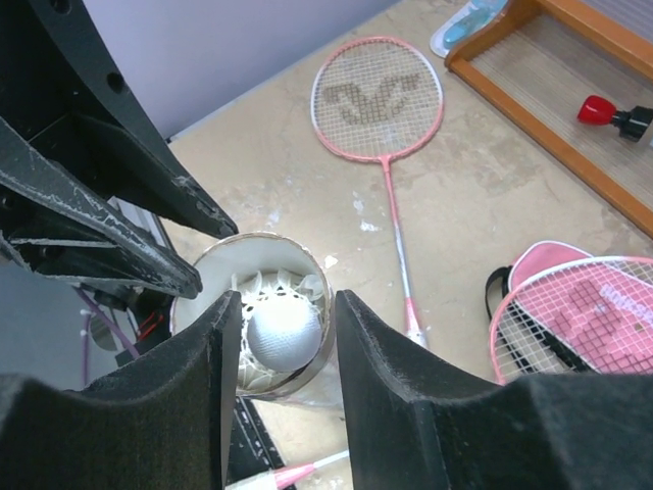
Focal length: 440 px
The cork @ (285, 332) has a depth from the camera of 154 mm.
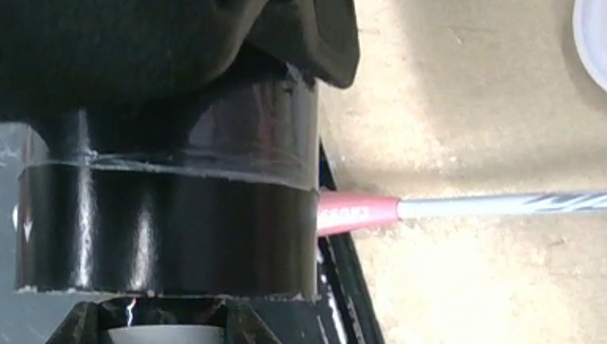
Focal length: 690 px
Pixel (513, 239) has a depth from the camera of 279 mm.
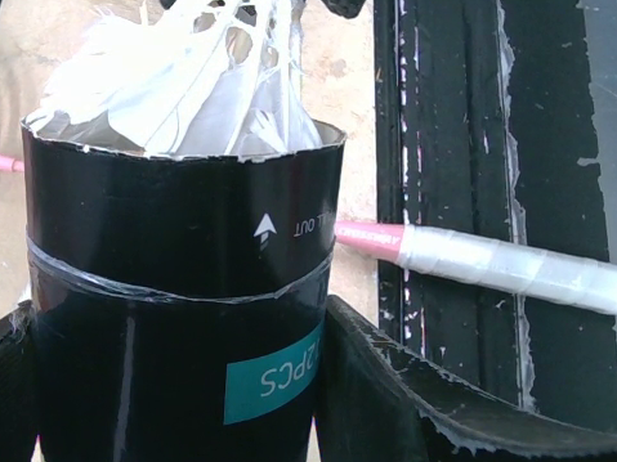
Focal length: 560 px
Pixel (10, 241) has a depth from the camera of 340 mm.
